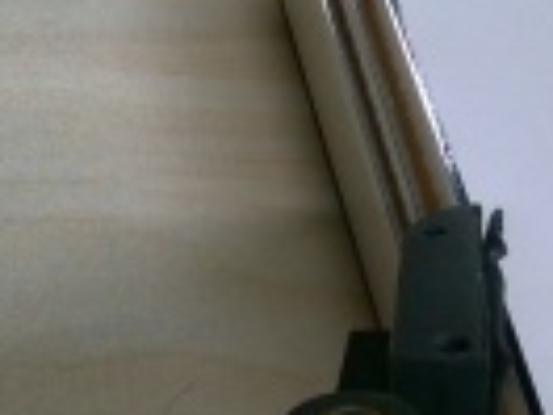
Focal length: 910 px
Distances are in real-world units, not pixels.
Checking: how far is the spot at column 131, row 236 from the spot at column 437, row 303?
0.054 meters
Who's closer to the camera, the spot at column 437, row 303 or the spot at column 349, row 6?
the spot at column 437, row 303
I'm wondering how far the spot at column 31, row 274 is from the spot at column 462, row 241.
0.054 meters
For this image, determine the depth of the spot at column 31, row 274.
0.114 meters
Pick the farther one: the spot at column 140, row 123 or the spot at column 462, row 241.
the spot at column 140, row 123
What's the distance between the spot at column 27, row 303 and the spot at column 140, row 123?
0.029 meters
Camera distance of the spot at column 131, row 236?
0.122 meters
